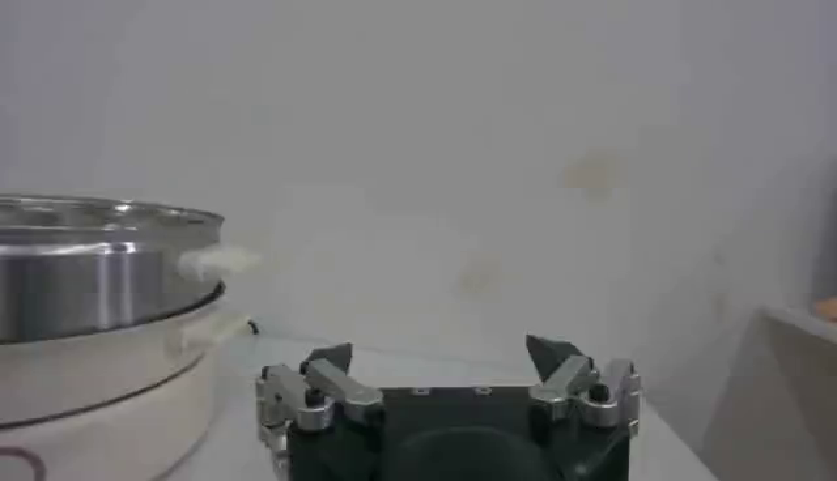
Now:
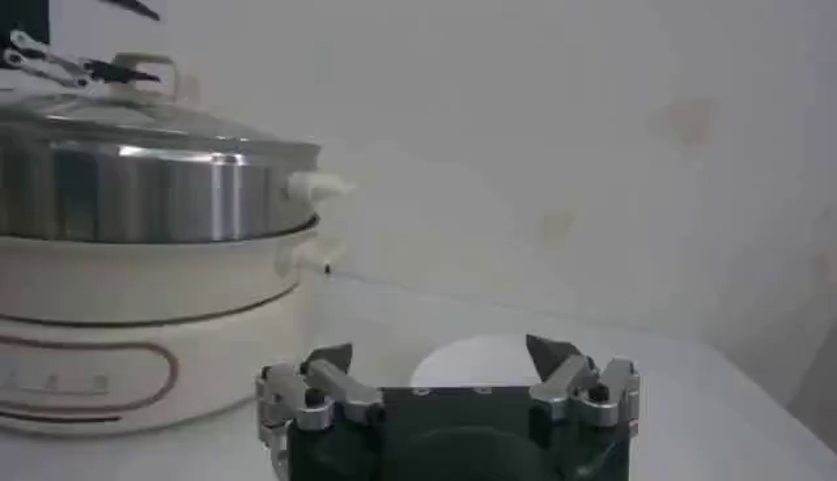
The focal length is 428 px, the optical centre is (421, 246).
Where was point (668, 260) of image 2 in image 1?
[583, 314]
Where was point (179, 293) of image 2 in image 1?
[57, 386]
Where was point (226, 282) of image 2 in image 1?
[113, 370]
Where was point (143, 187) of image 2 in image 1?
[15, 283]
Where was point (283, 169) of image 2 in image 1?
[176, 251]
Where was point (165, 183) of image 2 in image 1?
[43, 279]
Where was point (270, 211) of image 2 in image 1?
[163, 293]
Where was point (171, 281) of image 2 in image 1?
[47, 375]
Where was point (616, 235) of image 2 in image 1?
[534, 292]
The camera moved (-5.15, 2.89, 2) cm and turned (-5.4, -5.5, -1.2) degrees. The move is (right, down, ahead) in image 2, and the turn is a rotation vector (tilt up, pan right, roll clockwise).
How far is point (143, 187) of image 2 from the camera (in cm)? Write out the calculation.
Same point in image 1: (15, 283)
Lens distortion: small
Without the rotation = (15, 283) rotated by (5.4, 5.5, 1.2) degrees = (87, 234)
Disparity in x = 87 − 143 = -56 px
Pixels from centre = 87 − 421 = -334 px
Depth = (focal length × move right − pixels from centre × move ahead) / disparity = (428 × (-5.15) − (-334) × 2) / (-56) = (-2204.2 − (-668)) / (-56) = -1536.2 / (-56) = 27.4 cm
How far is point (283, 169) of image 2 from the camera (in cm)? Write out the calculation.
Same point in image 1: (176, 251)
Lens distortion: small
Without the rotation = (176, 251) rotated by (5.4, 5.5, 1.2) degrees = (227, 207)
Disparity in x = 227 − 283 = -56 px
Pixels from centre = 227 − 421 = -194 px
Depth = (focal length × move right − pixels from centre × move ahead) / disparity = (428 × (-5.15) − (-194) × 2) / (-56) = (-2204.2 − (-388)) / (-56) = -1816.2 / (-56) = 32.4 cm
